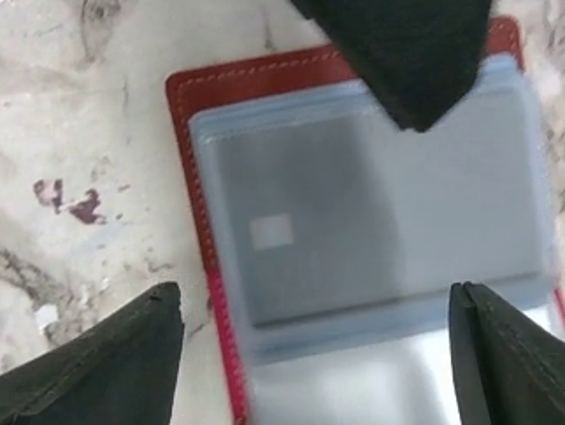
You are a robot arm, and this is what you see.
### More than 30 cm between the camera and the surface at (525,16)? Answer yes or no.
No

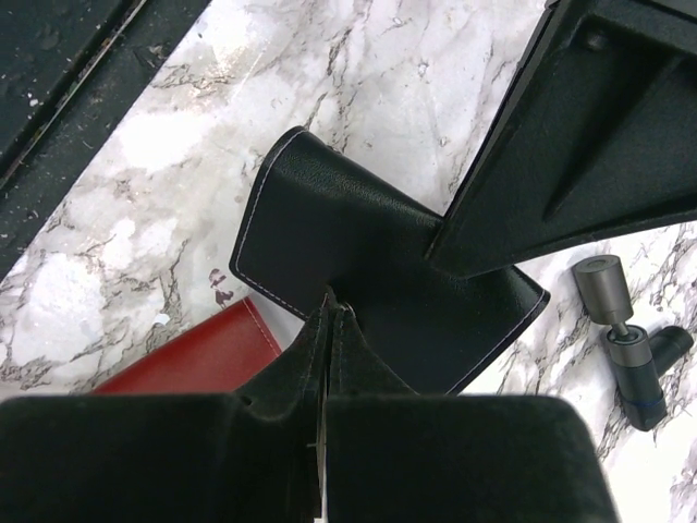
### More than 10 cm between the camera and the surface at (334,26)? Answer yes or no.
Yes

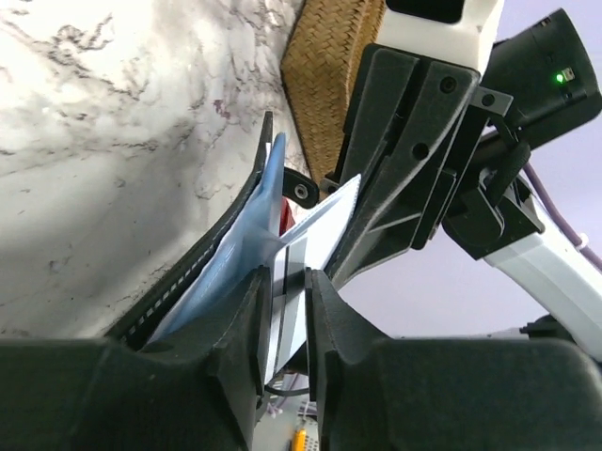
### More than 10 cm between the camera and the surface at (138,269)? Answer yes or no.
Yes

